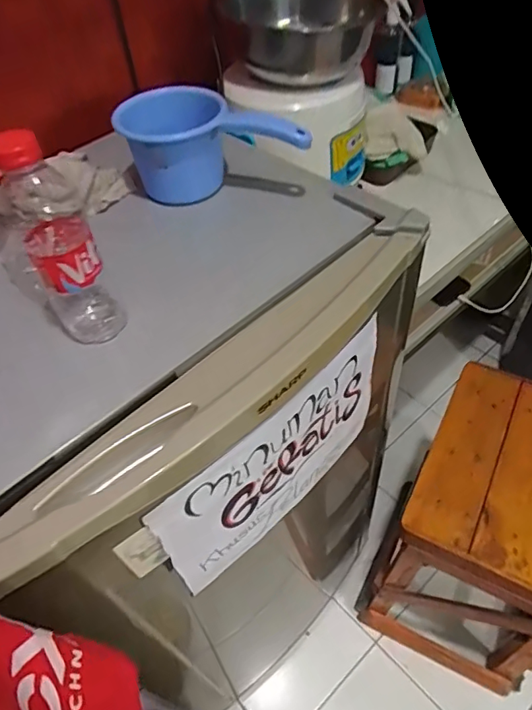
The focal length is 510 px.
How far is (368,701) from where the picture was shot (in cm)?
104.1

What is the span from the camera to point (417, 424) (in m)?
1.487

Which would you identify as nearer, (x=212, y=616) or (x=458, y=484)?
(x=458, y=484)

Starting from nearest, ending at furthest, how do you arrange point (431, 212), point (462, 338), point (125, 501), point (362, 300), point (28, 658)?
1. point (28, 658)
2. point (125, 501)
3. point (362, 300)
4. point (431, 212)
5. point (462, 338)

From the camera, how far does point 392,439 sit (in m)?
1.456

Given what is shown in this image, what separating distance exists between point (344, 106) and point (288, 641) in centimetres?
106.2

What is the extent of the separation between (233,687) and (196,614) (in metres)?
0.166

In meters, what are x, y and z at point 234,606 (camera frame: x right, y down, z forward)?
(-0.071, 0.571, 1.128)

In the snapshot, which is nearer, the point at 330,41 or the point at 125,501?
the point at 125,501

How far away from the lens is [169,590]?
1088mm

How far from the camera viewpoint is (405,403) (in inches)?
58.75

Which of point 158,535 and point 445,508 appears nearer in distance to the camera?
point 158,535

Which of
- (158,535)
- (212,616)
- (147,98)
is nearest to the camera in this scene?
(158,535)

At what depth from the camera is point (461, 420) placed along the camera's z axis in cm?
84.3

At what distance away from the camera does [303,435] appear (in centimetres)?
51.1

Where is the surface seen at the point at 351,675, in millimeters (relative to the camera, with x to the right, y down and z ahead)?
(185, 693, 1064)

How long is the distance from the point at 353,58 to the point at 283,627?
109.9 cm

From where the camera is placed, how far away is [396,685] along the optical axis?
3.459 feet

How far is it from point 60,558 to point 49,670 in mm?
133

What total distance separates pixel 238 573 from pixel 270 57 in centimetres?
101.6

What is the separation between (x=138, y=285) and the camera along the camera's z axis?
49.9 cm

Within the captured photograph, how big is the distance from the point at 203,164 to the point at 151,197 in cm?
7.4

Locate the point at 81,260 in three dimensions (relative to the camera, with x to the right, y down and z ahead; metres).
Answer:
(-0.144, -0.074, 0.403)
